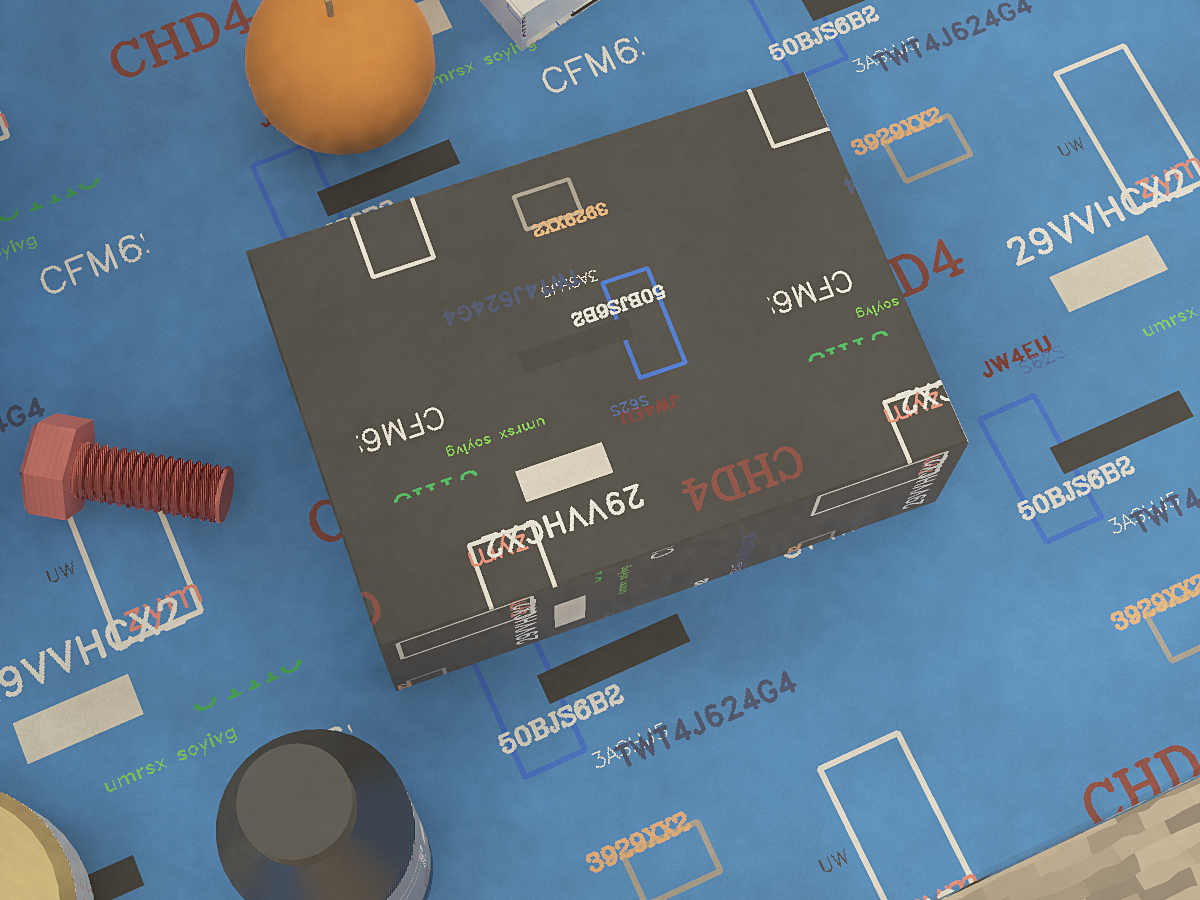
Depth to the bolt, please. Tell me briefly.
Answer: Estimated at 68.3 cm.
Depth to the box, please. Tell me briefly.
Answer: Estimated at 65.5 cm.
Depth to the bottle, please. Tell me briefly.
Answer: Estimated at 53.3 cm.
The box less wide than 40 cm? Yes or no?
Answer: yes
